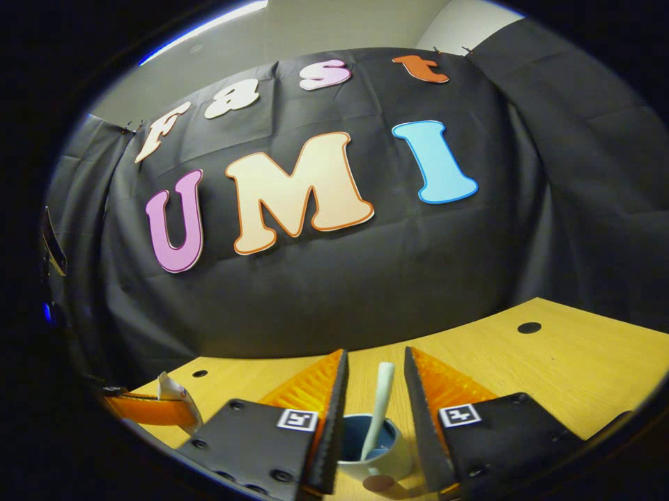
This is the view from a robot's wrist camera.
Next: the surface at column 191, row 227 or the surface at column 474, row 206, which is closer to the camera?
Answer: The surface at column 474, row 206.
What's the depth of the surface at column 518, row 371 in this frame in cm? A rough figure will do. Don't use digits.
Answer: Twenty centimetres.
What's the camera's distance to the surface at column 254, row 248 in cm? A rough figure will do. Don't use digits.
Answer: Fifty-five centimetres.
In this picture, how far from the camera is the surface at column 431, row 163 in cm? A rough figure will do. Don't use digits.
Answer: Fifty centimetres.
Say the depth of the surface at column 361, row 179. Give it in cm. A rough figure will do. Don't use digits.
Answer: Fifty-three centimetres.
